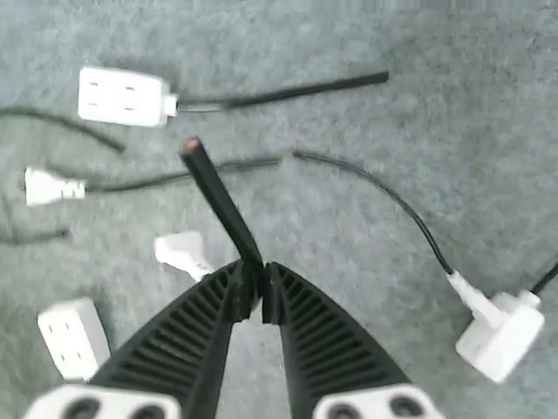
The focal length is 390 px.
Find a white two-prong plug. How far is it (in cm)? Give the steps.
Location: (508, 322)
Opposite edges: (477, 369), (497, 294)
Apparent size = √((497 - 477)² + (369 - 294)²) = 78 px
Actual size ≈ 4.4 cm
Depth = focal length · actual size / apparent size = 390 · 4.4 / 78 = 22.0 cm
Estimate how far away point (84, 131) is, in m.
0.27
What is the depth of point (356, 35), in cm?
24.7
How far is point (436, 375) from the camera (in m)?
0.26
